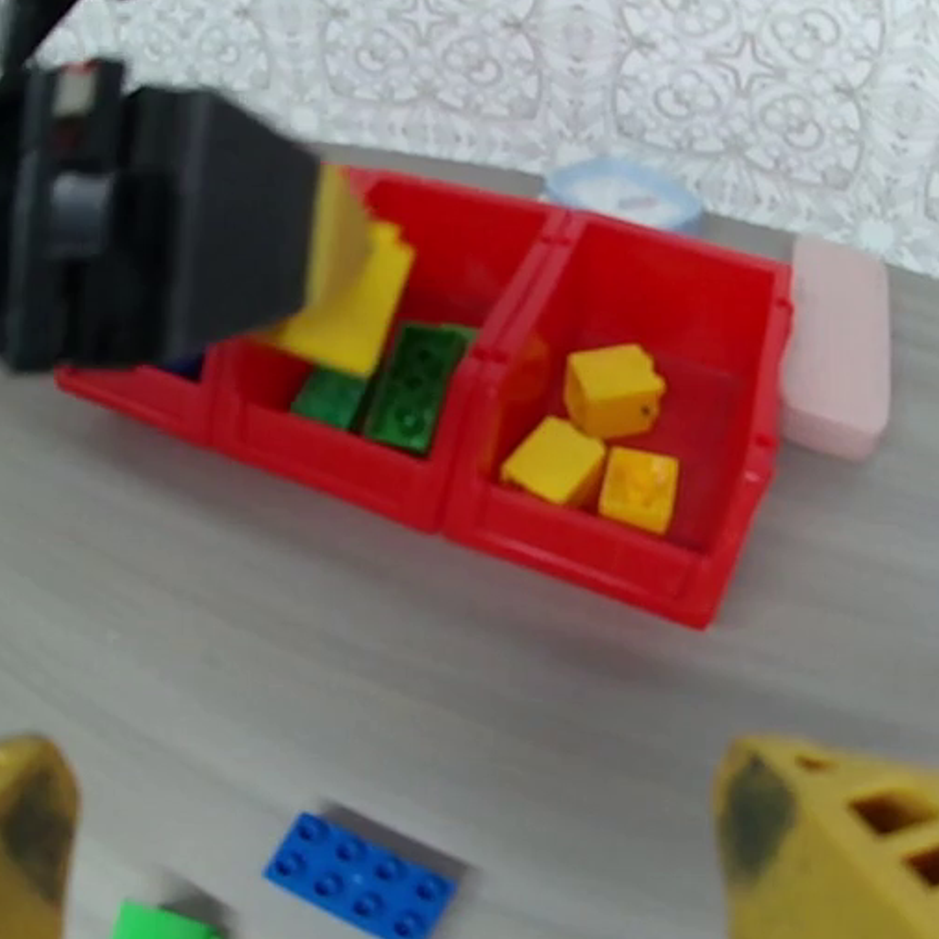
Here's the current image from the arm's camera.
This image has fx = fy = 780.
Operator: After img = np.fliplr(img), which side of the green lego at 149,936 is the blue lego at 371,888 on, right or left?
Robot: left
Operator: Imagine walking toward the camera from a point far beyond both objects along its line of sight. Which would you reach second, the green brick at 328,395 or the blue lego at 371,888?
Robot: the blue lego
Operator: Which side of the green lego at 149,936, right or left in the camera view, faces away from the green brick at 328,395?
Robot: left
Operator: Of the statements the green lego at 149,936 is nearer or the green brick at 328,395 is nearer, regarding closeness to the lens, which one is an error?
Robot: the green brick is nearer
